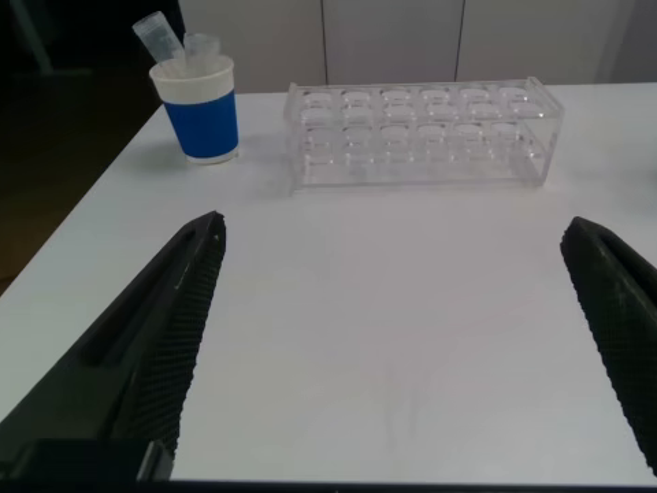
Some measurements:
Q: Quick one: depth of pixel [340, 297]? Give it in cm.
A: It's roughly 31.4 centimetres from the lens.
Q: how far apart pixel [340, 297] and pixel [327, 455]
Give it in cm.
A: I'd say 11.1 centimetres.
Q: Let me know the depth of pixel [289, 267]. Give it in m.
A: The camera is 0.341 metres from pixel [289, 267].
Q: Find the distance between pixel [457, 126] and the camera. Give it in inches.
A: Somewhere near 15.1 inches.
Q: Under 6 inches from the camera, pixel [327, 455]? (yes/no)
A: No.
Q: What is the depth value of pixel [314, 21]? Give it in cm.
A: That's 125.5 centimetres.
